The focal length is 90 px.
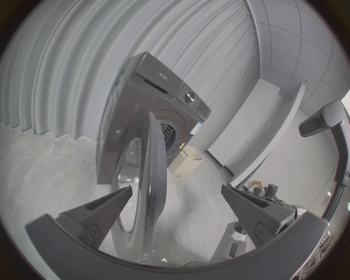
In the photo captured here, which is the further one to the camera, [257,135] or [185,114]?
[257,135]

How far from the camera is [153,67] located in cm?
29.2

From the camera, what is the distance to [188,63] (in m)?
0.805

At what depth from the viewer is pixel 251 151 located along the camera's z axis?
2164 millimetres

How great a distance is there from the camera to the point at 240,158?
2.358 metres

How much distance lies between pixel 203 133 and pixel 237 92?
1169 mm

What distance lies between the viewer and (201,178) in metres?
1.464

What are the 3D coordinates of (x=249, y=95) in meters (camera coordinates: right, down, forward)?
(2.164, -1.287, 2.099)

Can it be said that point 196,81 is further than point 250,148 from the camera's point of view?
No

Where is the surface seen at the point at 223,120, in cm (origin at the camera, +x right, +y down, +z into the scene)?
(120.4, -46.2, 214.0)

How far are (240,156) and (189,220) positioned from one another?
94.87 inches

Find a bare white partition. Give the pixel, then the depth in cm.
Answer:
(256, 125), 207.2 cm

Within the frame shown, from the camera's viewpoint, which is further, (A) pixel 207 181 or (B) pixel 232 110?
(B) pixel 232 110

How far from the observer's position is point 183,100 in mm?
461

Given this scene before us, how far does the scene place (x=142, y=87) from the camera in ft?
1.072

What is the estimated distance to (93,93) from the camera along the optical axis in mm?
579

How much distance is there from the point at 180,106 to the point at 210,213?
1192mm

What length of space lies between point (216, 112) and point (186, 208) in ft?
5.406
